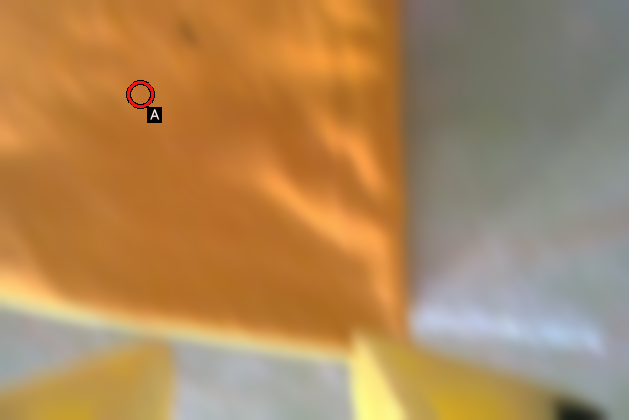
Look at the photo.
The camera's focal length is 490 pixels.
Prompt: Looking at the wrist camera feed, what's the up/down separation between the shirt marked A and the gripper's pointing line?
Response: Around 3.0 cm up, I think.

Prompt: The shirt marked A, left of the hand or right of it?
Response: Confirmed: left.

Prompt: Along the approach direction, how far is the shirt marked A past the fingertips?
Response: Estimated 7.9 cm.

